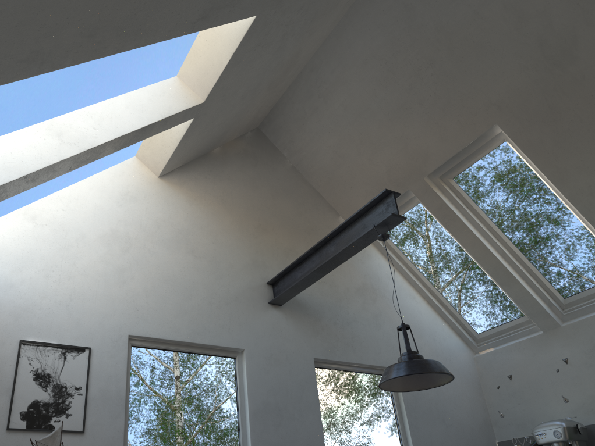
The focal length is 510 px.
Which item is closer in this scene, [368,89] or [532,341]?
[368,89]

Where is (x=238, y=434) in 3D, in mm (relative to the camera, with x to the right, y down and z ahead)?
(-466, 1630, 3790)

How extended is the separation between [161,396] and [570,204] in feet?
12.1

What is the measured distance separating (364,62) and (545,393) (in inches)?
137

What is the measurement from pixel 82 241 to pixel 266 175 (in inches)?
84.0

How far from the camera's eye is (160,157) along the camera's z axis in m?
4.34

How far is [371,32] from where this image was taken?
4584 mm

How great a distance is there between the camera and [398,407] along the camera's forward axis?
189 inches

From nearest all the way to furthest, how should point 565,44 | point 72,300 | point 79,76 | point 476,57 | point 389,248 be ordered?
point 72,300
point 565,44
point 476,57
point 389,248
point 79,76

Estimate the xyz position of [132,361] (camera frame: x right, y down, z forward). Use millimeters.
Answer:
(-1231, 1026, 3601)

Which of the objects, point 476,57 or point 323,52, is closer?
point 476,57

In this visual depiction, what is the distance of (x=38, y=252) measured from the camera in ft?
11.6

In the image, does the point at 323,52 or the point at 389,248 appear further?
the point at 389,248

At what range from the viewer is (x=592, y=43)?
391cm

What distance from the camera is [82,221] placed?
385cm

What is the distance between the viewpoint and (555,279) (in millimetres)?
5029

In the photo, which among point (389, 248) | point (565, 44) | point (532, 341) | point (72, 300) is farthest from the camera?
point (389, 248)

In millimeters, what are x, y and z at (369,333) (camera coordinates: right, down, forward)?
(684, 1078, 5004)

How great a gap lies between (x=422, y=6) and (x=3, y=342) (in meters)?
4.00

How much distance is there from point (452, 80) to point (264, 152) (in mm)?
1944

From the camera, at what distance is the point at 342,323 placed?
4.87 metres

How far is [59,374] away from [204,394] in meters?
1.11

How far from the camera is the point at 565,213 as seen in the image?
4709 millimetres
